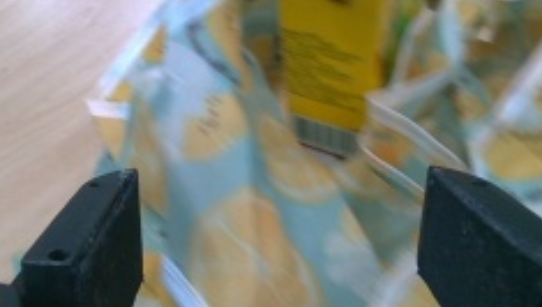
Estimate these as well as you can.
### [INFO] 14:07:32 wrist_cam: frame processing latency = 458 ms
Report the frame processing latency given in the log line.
The frame processing latency is 458 ms.

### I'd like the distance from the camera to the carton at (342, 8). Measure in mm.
182

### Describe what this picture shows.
A blurry close-up shows two dark gripper fingers over a light blue bag with a yellow and orange citrus print, with a yellow box in it and a pale wood-look surface at the left.

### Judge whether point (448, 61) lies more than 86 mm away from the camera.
yep

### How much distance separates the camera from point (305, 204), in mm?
190

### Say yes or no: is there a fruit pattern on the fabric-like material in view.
Yes, a citrus pattern.

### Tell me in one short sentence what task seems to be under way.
The gripper seems to be putting a yellow box into a patterned bag or taking it out.

